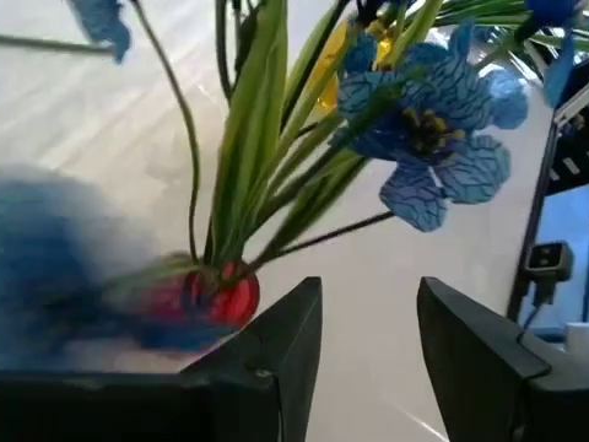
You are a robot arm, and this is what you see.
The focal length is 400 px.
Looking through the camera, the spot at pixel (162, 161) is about 12.0 in away.
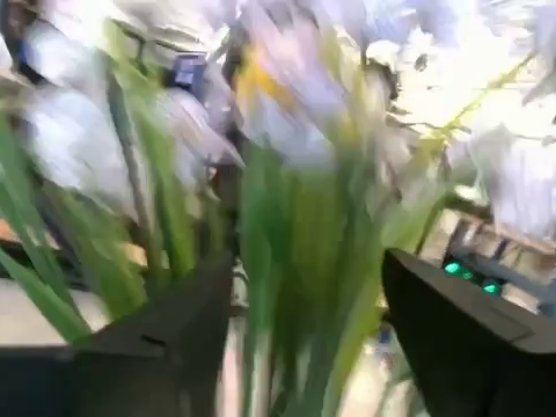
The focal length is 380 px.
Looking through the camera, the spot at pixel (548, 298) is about 120.6 in away.
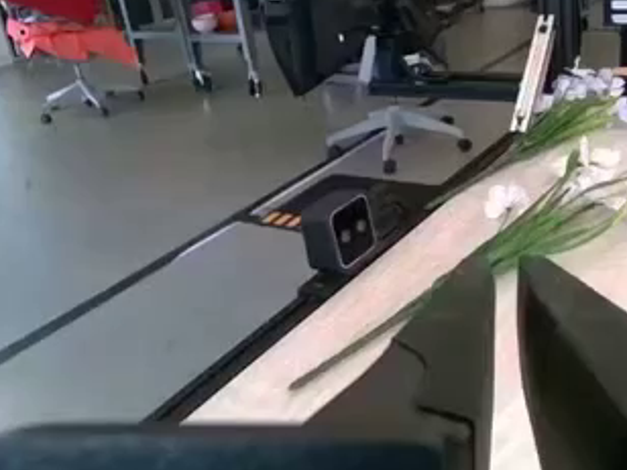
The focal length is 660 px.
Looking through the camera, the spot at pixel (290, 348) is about 16.1 in away.
